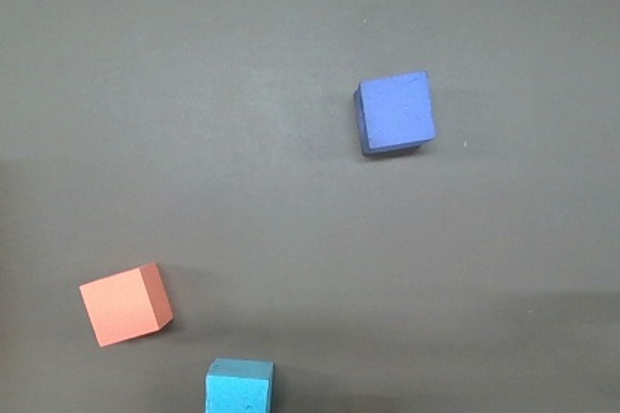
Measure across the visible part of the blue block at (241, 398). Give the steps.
True size ≈ 5.9 cm
Edge pixels: (206, 396), (269, 401)
Size in pixels = √((269 - 206)² + (401 - 396)²) = 63 px
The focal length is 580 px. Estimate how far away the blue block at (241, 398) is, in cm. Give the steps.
Distance = focal length · true size / size in pixels = 580 · 5.9 / 63 = 54.3 cm
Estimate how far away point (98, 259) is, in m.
0.592
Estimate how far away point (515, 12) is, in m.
0.545
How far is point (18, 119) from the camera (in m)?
0.576
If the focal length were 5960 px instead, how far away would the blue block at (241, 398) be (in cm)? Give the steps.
Distance = focal length · true size / size in pixels = 5960 · 5.9 / 63 = 558.2 cm
